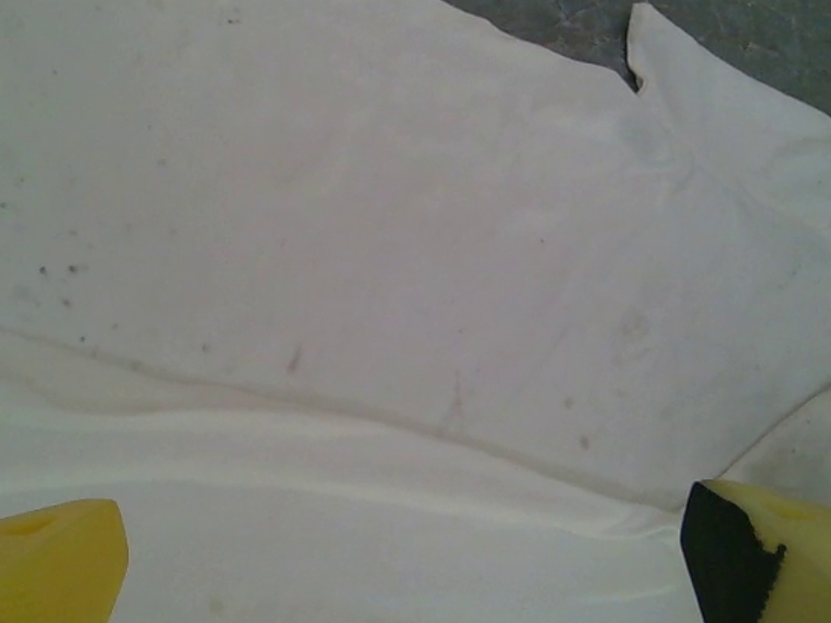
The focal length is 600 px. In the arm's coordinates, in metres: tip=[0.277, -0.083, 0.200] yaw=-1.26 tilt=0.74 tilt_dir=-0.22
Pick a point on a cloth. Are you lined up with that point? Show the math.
Cloth: pixel (398, 310)
Going straight down, the gripper lands at: (227, 439)
Error right in the picture ~ 0.082 m
Error up in the picture ~ 0.061 m
Picture right, in the arm's axes = (cos(yaw), sin(yaw)) = (cos(-1.26), sin(-1.26)) = (0.306, -0.952)
Picture up, in the arm's axes = (-sin(yaw), cos(yaw)) = (0.952, 0.306)
Move = error right * picture right + error up * picture up = 0.082 * (0.306, -0.952) + 0.061 * (0.952, 0.306) = (0.083, -0.059) m
Goal = tip + move = (0.277, -0.083) + (0.083, -0.059) = (0.360, -0.142) m
Distance to move = sqrt(0.083**2 + (-0.059)**2) = 0.102 m
Lined up (within 0.02 m)? 0.102 >= 0.02, so no
